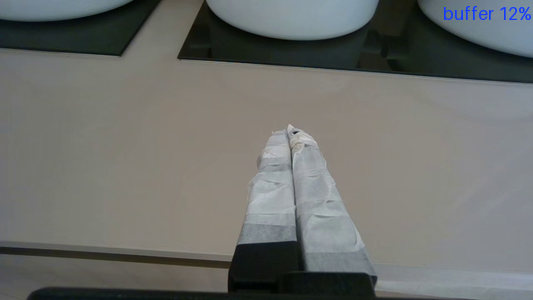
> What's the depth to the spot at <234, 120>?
30.9 cm or so.
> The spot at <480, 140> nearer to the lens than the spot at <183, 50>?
yes
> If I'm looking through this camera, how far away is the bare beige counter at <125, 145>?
That's 28.5 cm.
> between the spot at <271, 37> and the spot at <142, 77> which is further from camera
the spot at <271, 37>
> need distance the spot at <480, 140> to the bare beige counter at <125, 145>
Approximately 39.4 cm.
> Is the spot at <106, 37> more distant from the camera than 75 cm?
no
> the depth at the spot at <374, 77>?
I'd estimate 36.3 cm.
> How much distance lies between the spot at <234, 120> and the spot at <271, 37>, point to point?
I'd say 17.9 cm.
